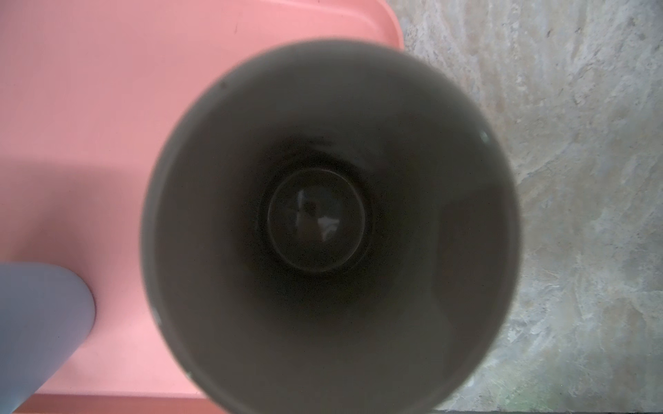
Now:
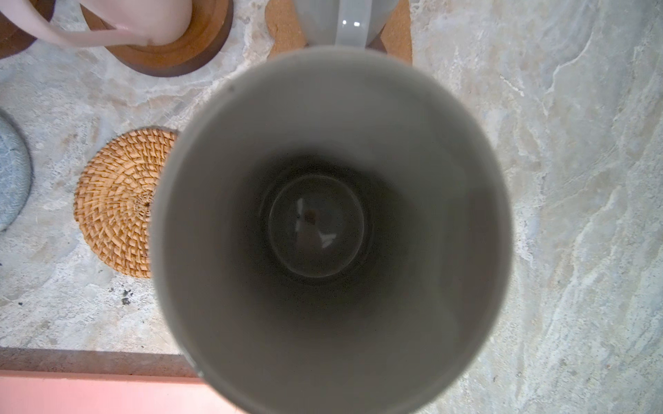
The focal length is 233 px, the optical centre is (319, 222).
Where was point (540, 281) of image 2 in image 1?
out of view
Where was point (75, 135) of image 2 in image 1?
out of view
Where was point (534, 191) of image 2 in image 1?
out of view
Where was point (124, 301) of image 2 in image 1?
out of view
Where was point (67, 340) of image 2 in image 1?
out of view
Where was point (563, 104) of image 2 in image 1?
out of view
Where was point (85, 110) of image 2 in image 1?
out of view
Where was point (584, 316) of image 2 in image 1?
out of view
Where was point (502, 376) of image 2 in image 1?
[563, 29]
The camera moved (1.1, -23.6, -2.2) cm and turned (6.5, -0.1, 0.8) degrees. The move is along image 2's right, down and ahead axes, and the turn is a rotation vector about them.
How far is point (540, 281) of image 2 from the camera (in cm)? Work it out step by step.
Match in image 1: out of view, so can't triangulate
Depth by eye: about 20.5 cm
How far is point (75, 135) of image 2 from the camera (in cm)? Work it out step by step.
Match in image 1: out of view, so can't triangulate
Depth by eye: about 18.3 cm
